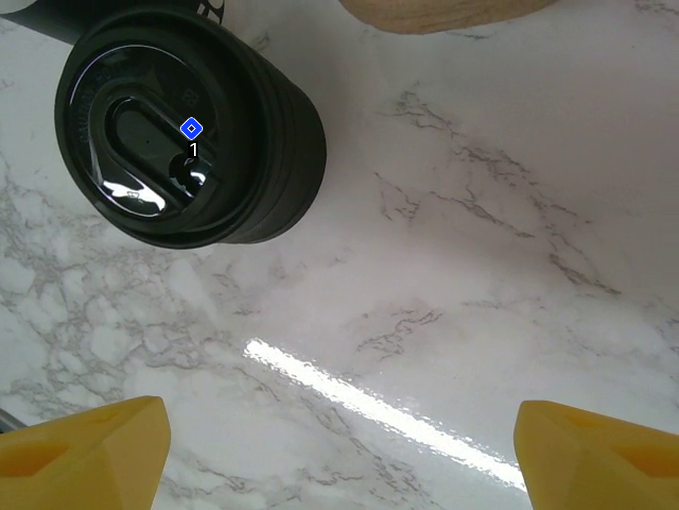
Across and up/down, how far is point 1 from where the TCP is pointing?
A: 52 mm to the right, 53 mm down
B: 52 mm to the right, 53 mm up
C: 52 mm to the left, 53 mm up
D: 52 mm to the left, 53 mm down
C

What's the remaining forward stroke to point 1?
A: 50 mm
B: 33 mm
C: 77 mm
C

